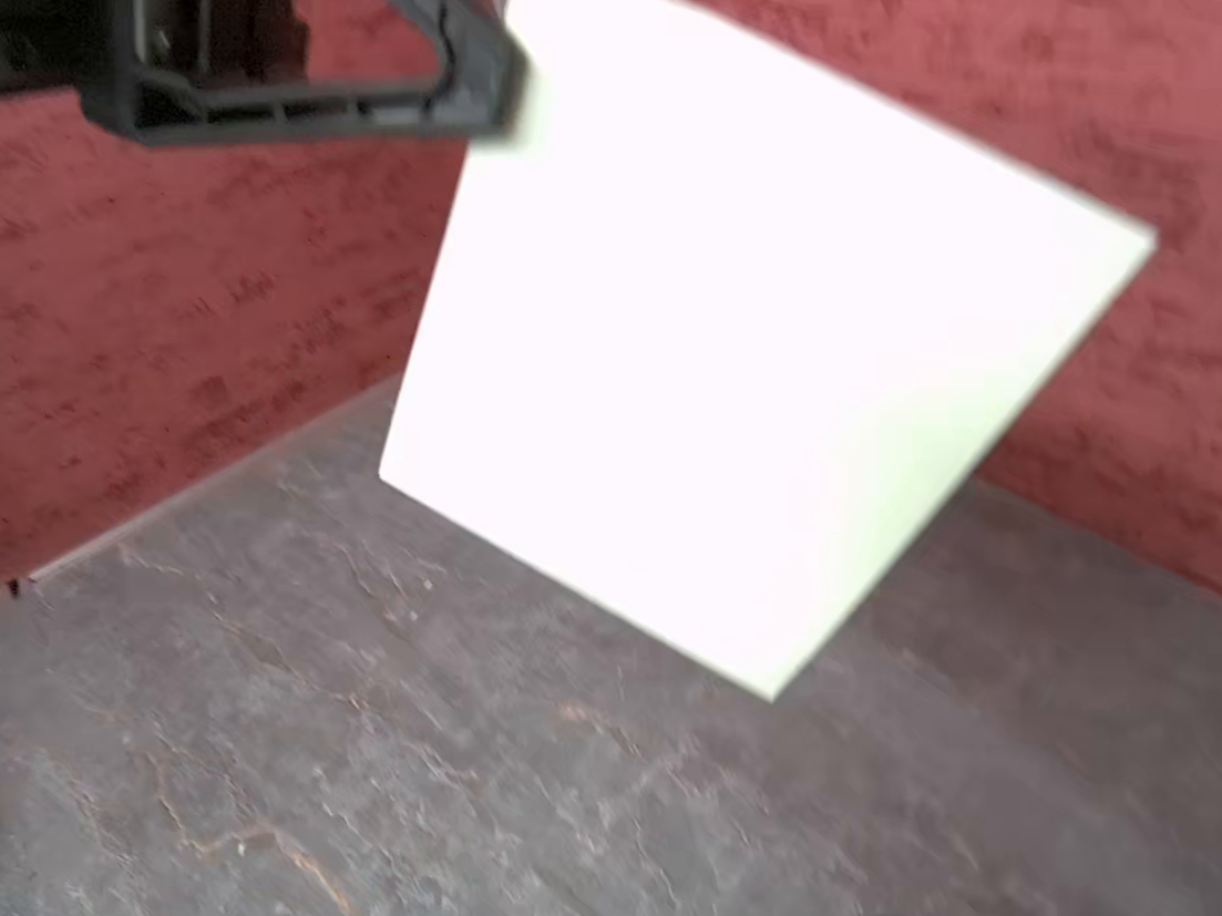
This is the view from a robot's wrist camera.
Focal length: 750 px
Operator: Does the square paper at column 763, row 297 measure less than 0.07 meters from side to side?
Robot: No
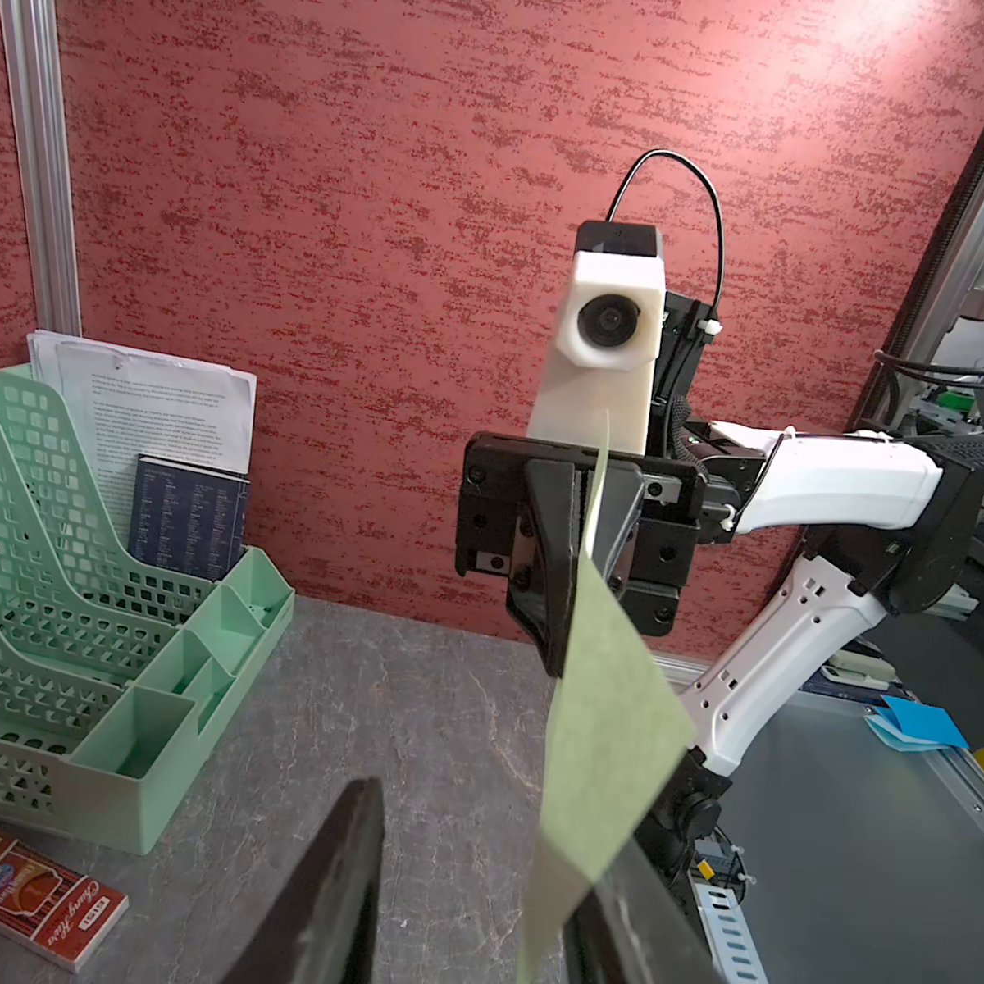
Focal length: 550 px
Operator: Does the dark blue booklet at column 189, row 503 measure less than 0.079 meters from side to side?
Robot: No
